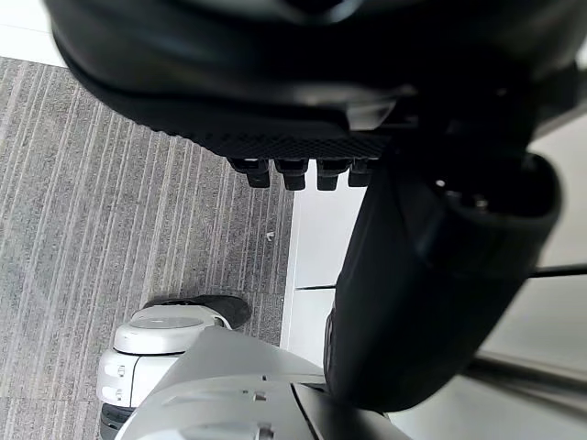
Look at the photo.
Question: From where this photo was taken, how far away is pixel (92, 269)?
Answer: About 52.7cm from the camera.

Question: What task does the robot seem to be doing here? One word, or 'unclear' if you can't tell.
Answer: Unclear

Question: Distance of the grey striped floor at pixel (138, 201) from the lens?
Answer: 56.3cm.

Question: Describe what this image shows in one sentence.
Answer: A blurry black gripper or robot part looms in the foreground above a grey striped carpet, with white panels on the right and a white and grey robot body or base at the bottom.

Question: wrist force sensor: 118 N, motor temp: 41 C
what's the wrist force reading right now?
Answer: 118 N

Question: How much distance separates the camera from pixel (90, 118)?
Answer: I'd estimate 56.4cm.

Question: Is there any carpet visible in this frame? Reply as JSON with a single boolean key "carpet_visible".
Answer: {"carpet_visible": true}

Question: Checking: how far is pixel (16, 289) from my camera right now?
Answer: The depth is 49.2cm.

